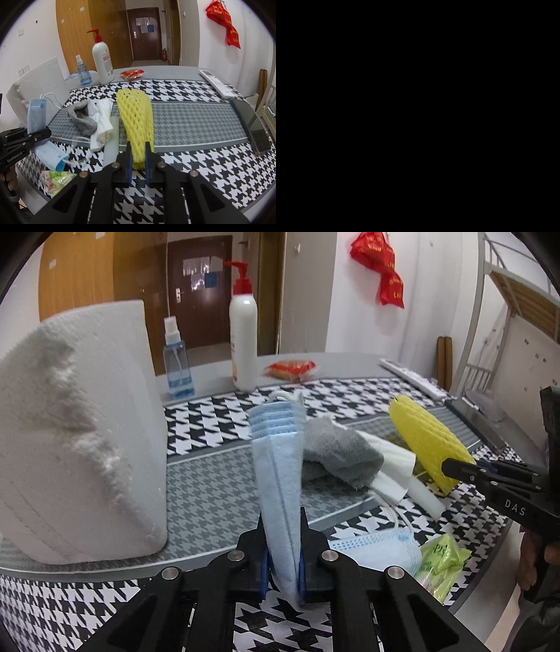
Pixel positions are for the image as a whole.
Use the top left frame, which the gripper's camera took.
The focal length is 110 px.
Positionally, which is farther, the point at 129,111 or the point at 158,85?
the point at 158,85

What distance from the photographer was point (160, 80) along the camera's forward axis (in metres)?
0.312

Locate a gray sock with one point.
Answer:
(83, 118)

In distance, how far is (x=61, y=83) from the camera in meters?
0.262

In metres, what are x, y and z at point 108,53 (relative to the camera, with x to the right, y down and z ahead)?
(-0.100, -0.211, 0.296)

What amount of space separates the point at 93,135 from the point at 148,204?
0.136 meters

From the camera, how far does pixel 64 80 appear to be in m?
0.272

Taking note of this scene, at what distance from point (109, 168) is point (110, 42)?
2.025 metres

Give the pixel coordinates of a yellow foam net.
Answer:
(136, 117)

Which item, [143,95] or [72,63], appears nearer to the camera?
[143,95]

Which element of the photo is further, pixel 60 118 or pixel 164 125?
pixel 60 118

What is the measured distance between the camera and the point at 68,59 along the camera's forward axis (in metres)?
1.174

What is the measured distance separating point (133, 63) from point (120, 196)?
142.40 inches

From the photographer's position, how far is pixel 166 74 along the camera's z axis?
0.346m

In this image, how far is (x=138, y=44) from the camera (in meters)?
2.973

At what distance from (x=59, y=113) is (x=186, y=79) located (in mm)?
417

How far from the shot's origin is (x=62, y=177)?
0.087 meters

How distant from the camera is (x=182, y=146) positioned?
145mm

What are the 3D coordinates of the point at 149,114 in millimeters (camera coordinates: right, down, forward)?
(15, -4, 143)
